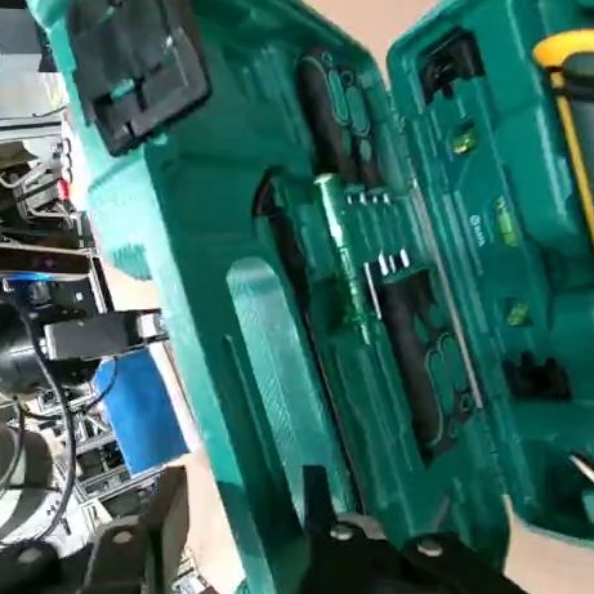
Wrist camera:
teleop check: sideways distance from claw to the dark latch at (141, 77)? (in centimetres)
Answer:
Left: 2.3 centimetres.
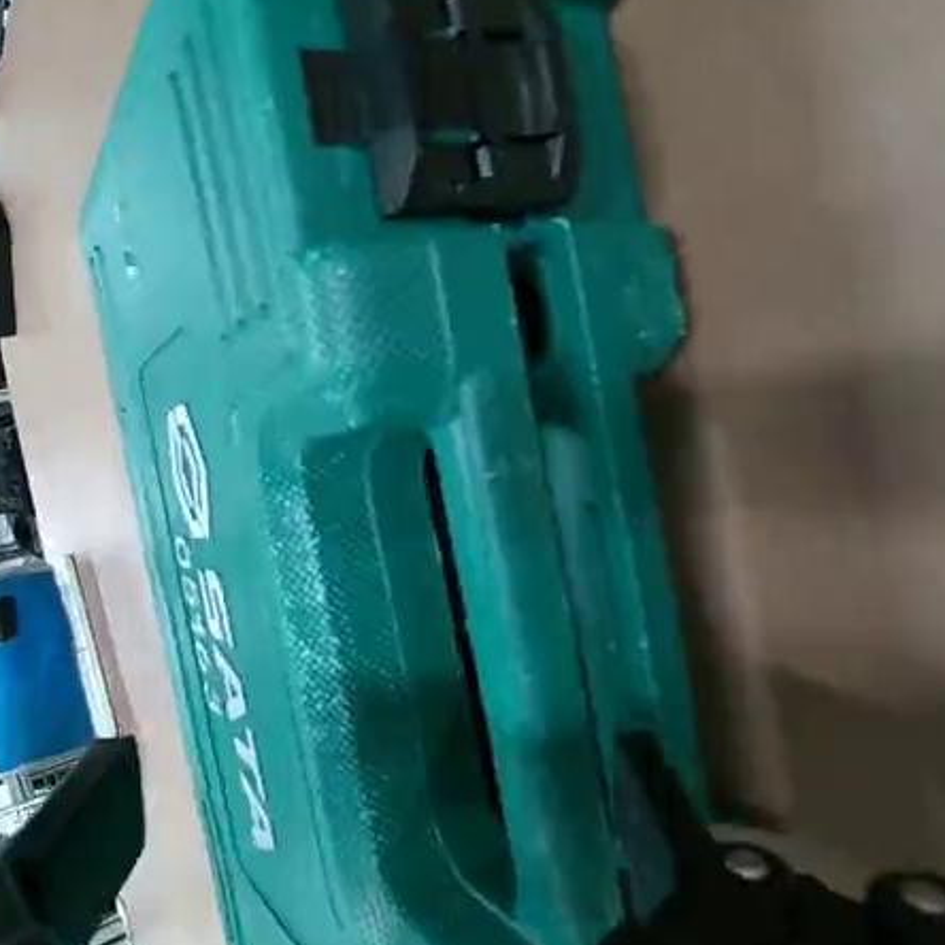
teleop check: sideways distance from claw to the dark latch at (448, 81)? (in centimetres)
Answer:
Right: 1.2 centimetres.
